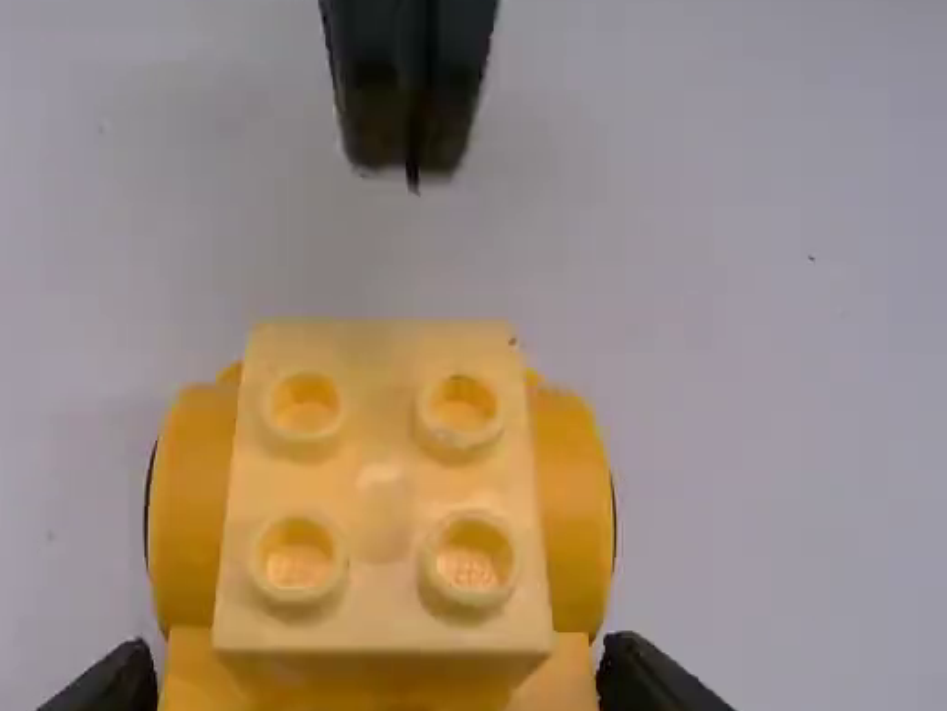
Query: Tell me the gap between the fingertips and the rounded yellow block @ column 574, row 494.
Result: 3.6 cm
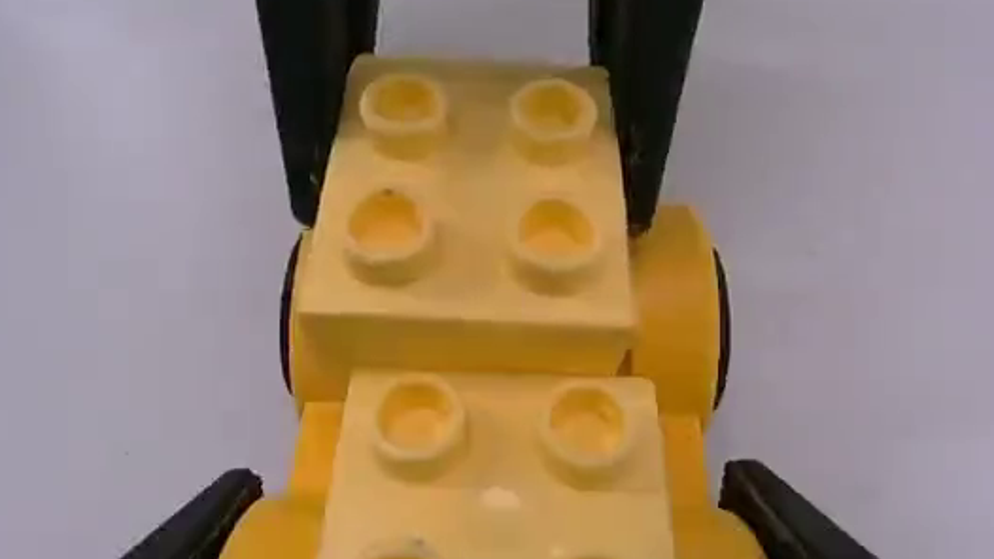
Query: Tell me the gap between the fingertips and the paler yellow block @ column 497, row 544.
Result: 3.1 cm
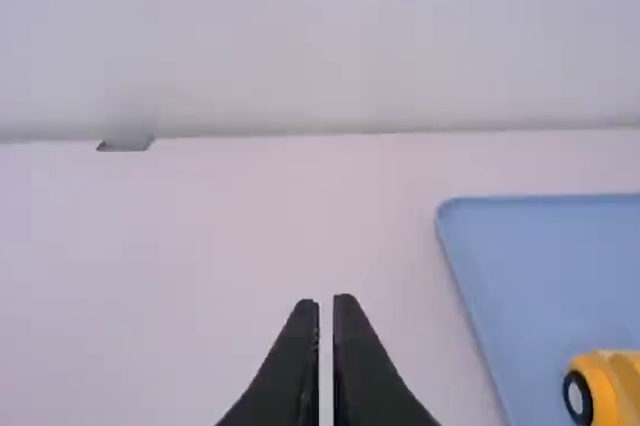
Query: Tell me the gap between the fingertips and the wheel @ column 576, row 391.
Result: 25.0 cm
